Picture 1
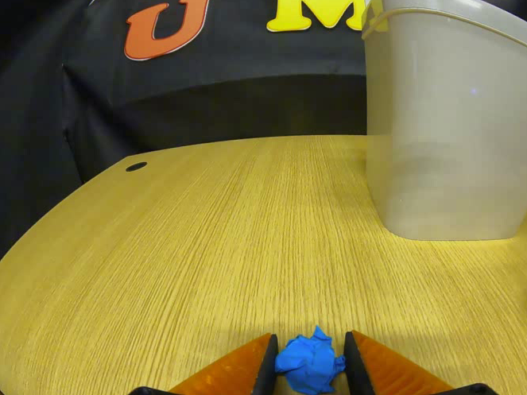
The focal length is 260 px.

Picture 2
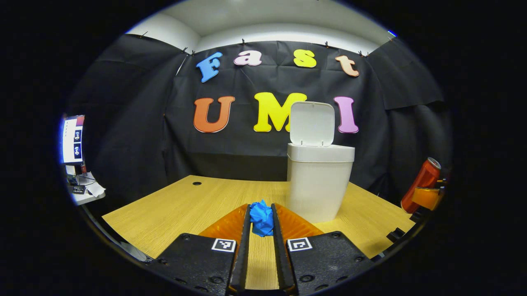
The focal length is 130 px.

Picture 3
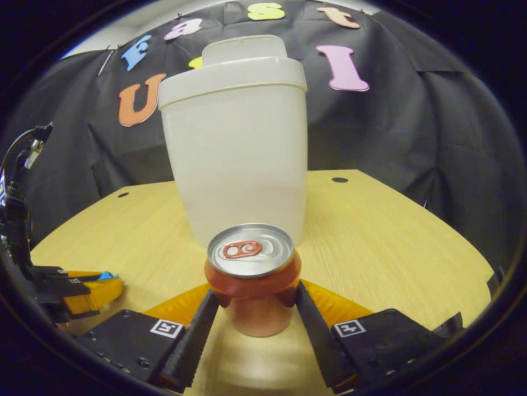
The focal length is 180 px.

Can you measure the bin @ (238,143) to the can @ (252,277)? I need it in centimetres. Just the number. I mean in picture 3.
16.4
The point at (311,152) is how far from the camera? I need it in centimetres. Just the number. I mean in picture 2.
30.5
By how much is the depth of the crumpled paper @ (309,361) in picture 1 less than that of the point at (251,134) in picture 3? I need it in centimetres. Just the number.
8.5
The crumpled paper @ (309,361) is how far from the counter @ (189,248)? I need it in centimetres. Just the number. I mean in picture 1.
16.3
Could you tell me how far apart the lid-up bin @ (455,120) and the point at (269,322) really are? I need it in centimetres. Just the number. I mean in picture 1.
21.7
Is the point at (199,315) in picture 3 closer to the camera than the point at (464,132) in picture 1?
Yes.
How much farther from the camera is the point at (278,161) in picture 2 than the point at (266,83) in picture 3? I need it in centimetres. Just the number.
59.5
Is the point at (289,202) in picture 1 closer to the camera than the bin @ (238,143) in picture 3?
No.
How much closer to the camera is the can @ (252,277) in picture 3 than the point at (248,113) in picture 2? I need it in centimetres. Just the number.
69.2
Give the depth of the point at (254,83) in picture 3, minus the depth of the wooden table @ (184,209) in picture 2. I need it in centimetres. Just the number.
-20.9
